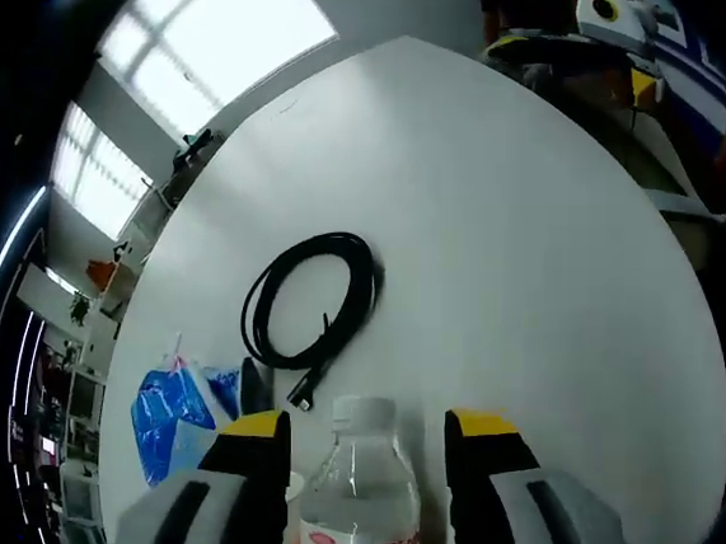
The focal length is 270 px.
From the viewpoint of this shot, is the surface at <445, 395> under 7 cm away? no
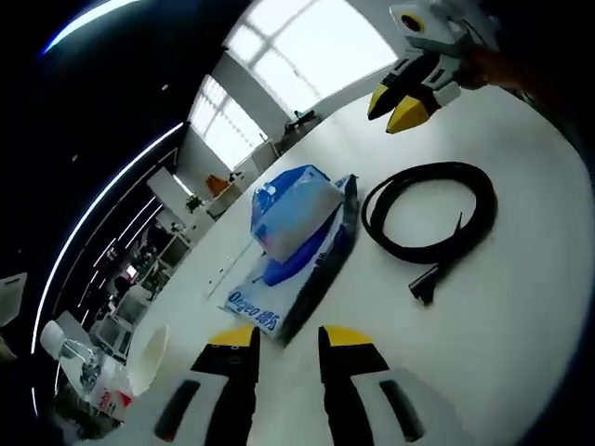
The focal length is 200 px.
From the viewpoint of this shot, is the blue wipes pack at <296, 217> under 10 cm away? no
